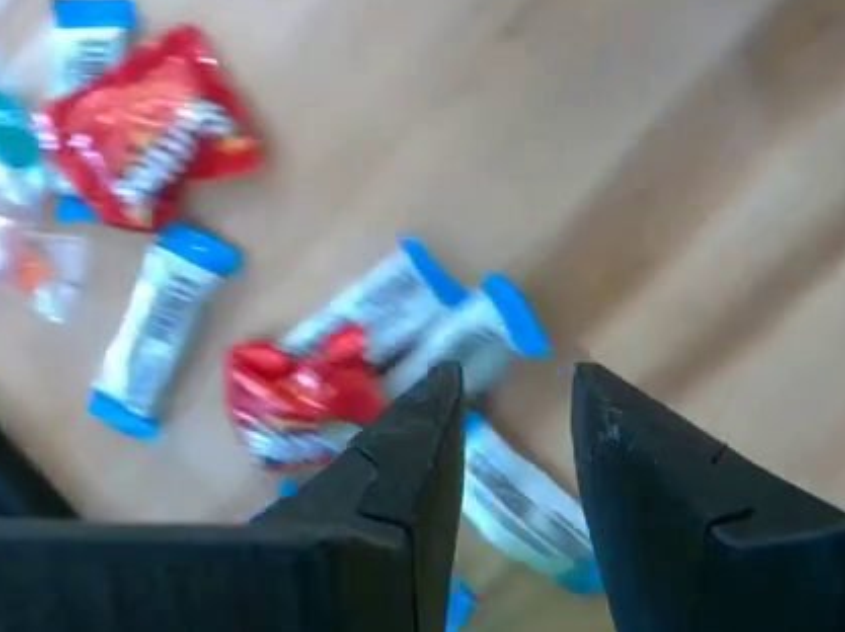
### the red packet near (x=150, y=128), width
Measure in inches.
3.1in

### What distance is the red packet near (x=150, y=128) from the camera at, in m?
0.271m

